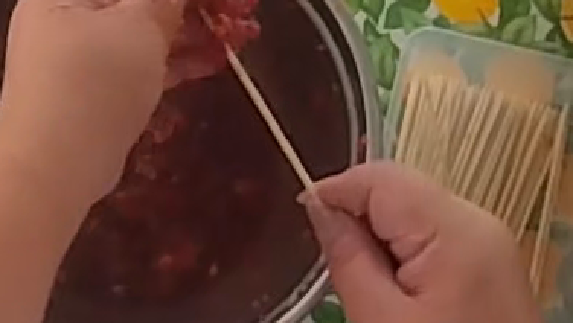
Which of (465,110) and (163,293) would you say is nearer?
(163,293)

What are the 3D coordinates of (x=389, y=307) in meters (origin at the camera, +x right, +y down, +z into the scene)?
(0.041, 0.058, 0.396)

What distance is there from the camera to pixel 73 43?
373 millimetres

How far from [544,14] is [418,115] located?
0.130 metres

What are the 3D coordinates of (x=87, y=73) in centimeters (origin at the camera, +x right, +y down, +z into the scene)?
(-7.7, -3.4, 37.5)

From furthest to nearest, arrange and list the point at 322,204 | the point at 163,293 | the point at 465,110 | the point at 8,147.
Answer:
1. the point at 465,110
2. the point at 163,293
3. the point at 322,204
4. the point at 8,147

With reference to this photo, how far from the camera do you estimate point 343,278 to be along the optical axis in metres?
0.412

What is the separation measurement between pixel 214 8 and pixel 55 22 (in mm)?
85

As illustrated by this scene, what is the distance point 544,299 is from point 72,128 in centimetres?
42.3

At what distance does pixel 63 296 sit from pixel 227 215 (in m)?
0.119

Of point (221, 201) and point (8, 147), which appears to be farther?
point (221, 201)

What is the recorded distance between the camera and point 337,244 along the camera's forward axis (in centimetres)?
42.1

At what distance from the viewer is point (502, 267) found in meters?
0.399

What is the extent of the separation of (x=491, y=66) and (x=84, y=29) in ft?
1.310

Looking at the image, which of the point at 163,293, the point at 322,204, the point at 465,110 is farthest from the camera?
the point at 465,110

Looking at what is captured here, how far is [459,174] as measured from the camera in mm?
680

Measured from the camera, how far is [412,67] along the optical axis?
689 mm

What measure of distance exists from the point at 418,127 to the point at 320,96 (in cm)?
10.3

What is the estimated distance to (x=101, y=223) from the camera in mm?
631

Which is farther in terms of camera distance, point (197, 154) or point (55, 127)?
point (197, 154)

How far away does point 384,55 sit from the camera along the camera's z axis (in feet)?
2.303

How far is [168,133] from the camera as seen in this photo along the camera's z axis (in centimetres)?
64.3

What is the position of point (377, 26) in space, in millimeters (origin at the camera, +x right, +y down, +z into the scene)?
(65, -97, 711)
